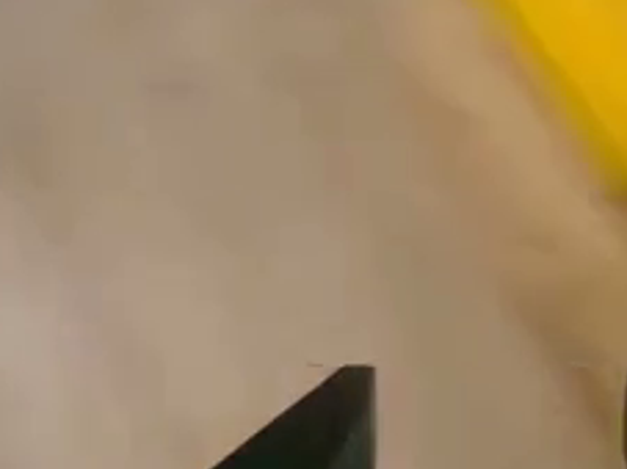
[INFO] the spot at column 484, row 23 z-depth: 31 centimeters
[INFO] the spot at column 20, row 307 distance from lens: 26 centimeters
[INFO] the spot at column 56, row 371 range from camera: 25 centimeters
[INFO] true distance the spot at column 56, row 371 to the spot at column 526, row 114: 16 centimeters
